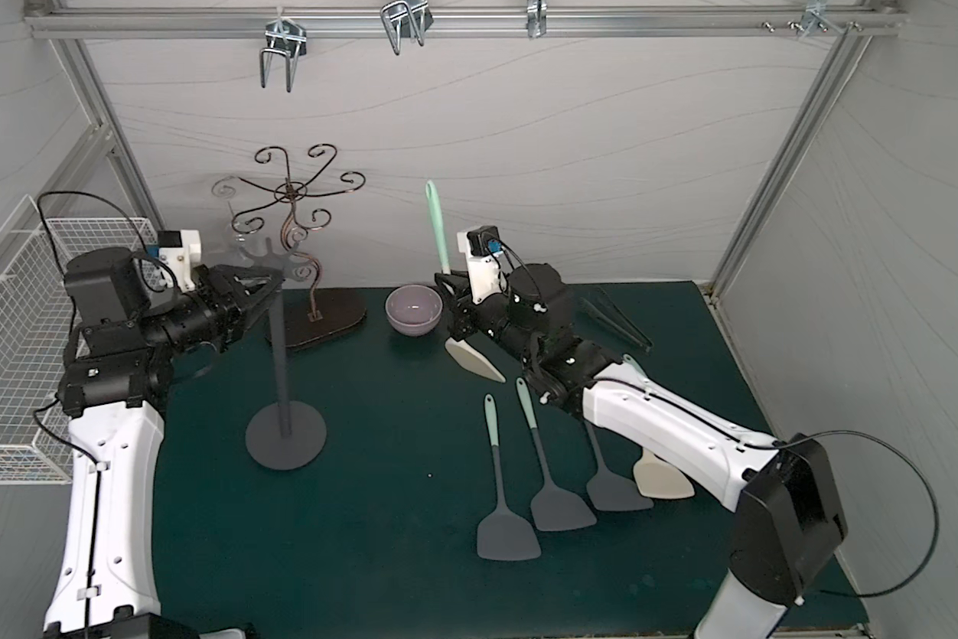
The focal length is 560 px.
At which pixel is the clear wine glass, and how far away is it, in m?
(225, 187), 0.937 m
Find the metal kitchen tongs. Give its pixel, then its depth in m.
(646, 343), 1.143 m
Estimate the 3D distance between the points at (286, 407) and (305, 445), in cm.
9.6
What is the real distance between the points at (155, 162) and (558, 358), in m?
0.819
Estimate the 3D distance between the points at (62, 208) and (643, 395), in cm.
82.0
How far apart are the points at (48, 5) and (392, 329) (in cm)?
73.0
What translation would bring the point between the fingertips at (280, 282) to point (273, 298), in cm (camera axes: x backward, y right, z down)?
-0.1, -0.9, 2.0
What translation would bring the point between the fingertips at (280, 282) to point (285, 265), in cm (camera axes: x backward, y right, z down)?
-0.9, 0.4, -2.1
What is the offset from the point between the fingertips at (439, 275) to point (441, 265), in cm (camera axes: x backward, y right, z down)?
2.2, 0.3, -1.0
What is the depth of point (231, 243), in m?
1.011
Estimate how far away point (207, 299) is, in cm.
60.7
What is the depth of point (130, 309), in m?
0.542
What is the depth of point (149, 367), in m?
0.514
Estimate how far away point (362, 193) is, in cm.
91.0
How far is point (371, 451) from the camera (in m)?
0.978
